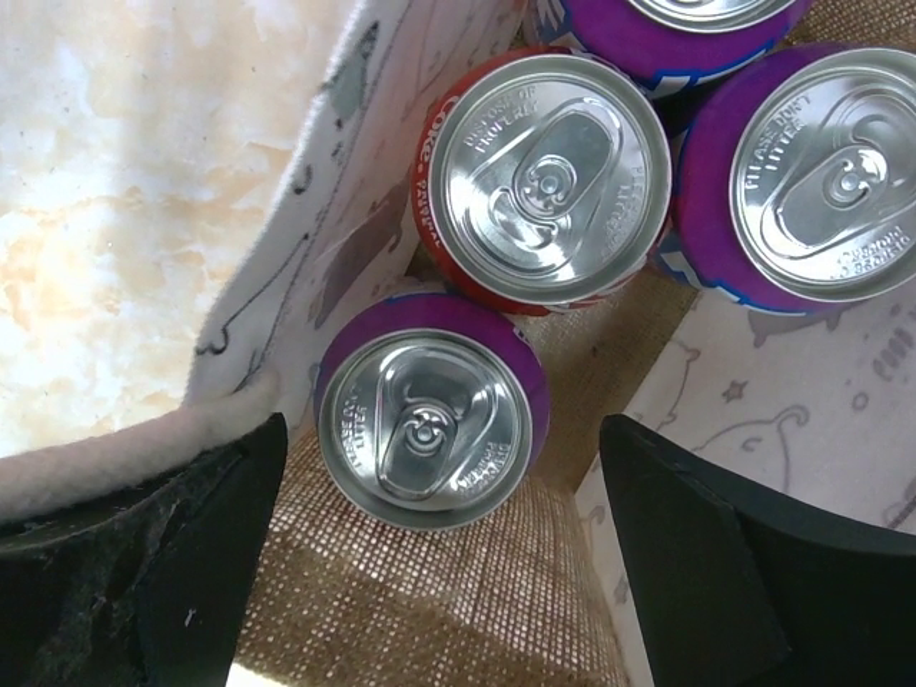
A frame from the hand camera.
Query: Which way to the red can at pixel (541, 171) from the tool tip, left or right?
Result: right
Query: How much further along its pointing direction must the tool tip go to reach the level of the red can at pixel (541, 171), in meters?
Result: 0.029 m
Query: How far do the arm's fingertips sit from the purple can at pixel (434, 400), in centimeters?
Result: 1.3 cm
